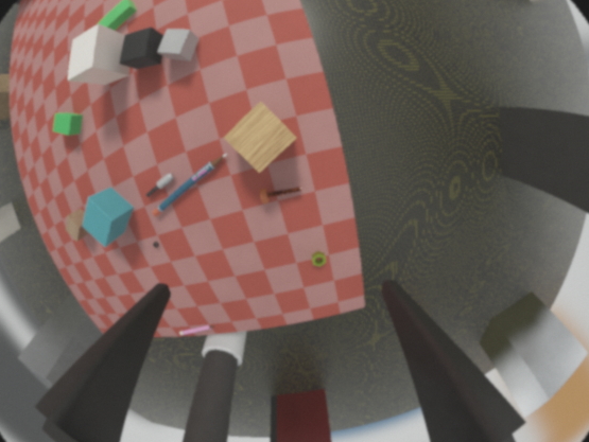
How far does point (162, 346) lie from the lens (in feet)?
4.989

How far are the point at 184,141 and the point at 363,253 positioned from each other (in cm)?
112.4

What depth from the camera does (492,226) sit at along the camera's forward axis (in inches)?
46.40

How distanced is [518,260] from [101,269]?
2.747m

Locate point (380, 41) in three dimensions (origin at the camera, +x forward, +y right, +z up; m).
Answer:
(0.778, 0.414, 0.871)

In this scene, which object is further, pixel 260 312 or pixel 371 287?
pixel 371 287

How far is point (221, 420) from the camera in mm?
249

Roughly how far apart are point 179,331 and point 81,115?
18.29 inches

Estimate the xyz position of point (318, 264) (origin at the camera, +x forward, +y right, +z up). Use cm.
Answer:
(32.5, 3.6, -6.4)

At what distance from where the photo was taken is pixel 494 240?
122.5 cm

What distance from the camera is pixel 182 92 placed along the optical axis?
234 millimetres

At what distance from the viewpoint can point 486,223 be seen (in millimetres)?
1166

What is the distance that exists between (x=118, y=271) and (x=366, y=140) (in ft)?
3.459

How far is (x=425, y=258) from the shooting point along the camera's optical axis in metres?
1.240

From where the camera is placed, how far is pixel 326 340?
148.6 centimetres

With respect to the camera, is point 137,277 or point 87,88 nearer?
point 87,88

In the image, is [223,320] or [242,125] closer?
[242,125]
